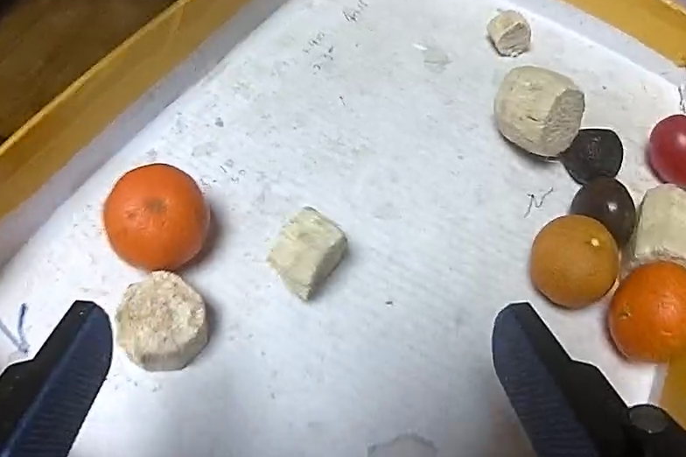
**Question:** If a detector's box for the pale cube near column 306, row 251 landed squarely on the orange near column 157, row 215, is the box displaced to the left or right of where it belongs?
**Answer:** left

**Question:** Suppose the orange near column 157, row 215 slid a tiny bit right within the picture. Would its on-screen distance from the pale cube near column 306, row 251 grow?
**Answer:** no

